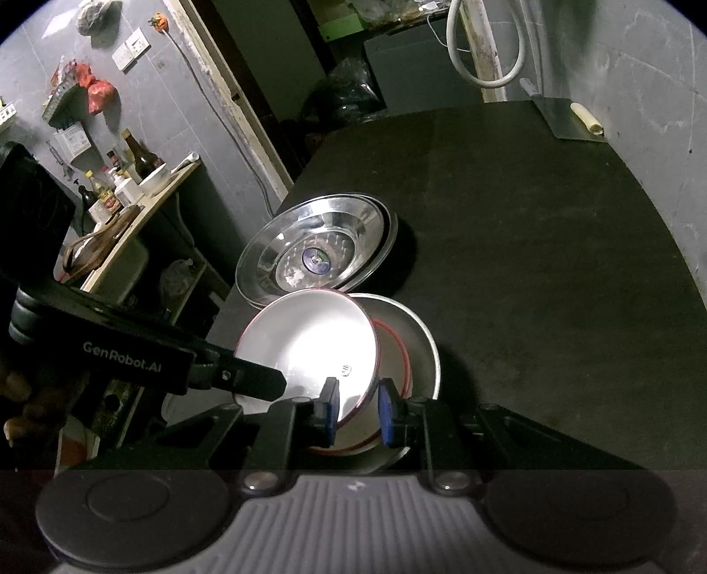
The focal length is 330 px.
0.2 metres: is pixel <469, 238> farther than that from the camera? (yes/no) yes
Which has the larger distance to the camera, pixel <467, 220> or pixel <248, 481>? pixel <467, 220>
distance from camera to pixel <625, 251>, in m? 0.22 metres
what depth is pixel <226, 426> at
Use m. 0.08 metres
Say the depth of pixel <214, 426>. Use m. 0.08 metres
